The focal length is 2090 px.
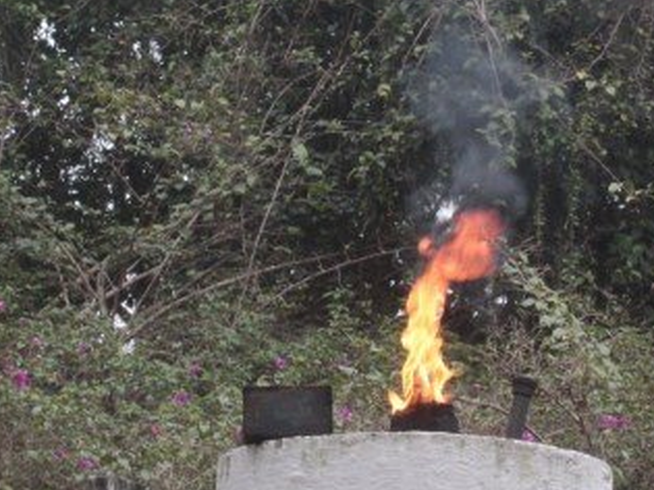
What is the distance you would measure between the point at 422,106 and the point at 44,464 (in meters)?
3.35

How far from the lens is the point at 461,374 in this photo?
841 centimetres

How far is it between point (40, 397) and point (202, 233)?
2.59 metres

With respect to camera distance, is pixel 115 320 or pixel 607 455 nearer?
pixel 607 455

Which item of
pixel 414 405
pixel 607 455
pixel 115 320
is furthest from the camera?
pixel 115 320

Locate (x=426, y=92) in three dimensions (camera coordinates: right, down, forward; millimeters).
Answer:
(485, -743, 10170)

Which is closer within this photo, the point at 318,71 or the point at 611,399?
the point at 611,399

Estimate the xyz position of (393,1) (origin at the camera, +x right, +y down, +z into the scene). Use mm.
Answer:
(328, -1206, 10314)

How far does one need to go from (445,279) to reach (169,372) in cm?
413

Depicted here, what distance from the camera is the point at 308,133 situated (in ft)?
34.8

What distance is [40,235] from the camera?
1029cm

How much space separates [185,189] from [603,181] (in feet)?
6.85

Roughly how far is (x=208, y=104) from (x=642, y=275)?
229cm

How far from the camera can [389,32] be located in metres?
10.5

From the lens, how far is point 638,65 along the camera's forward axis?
32.6ft

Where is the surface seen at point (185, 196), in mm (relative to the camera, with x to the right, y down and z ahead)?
(-710, -246, 10569)

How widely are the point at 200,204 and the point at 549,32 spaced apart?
1915mm

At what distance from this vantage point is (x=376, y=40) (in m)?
10.8

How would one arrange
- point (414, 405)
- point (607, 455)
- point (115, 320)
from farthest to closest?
point (115, 320), point (607, 455), point (414, 405)

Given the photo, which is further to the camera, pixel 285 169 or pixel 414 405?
pixel 285 169

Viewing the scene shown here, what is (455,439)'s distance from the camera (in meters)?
4.04

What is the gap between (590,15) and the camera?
33.4ft

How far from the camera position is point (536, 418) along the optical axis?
24.9 ft
